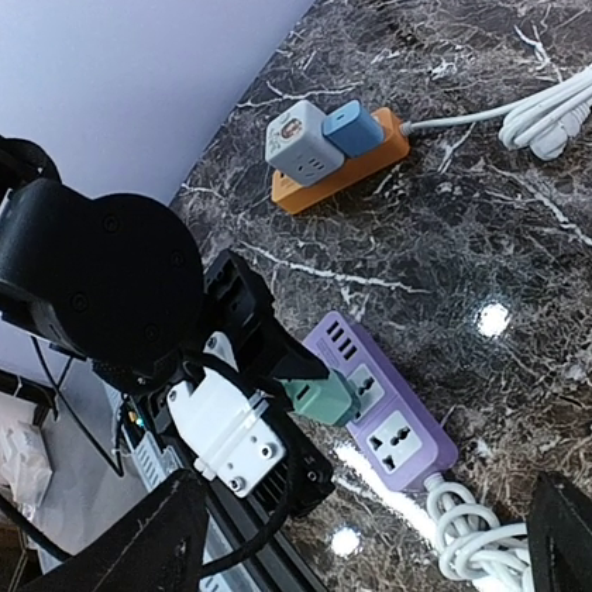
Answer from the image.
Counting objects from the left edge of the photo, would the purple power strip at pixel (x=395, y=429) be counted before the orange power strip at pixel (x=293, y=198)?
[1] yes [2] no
2
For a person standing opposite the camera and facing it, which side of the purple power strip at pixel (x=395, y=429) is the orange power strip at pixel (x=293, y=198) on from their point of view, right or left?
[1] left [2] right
2
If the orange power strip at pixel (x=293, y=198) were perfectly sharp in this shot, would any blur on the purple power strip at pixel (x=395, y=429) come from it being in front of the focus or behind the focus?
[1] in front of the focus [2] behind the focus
1
